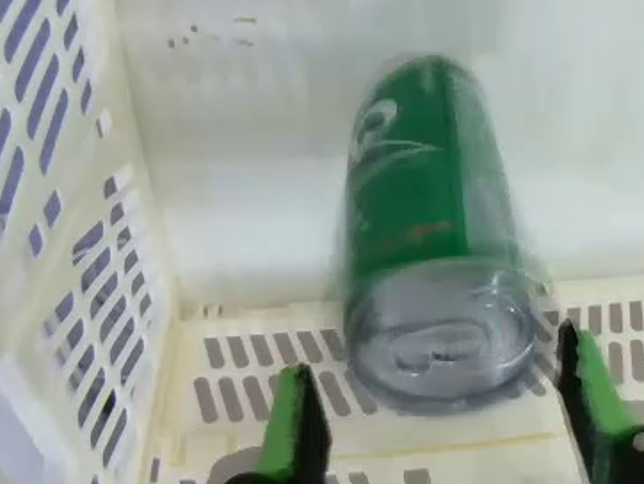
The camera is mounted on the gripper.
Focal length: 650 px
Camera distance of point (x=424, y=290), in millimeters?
144 mm
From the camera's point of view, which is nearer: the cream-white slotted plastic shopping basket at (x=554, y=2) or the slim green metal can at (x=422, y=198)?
the slim green metal can
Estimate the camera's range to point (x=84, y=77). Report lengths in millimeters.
214 mm
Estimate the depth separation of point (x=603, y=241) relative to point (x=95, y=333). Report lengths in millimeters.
84 mm
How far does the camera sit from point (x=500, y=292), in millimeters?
143 mm
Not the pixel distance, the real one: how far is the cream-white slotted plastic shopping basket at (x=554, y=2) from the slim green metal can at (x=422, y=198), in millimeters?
122 mm
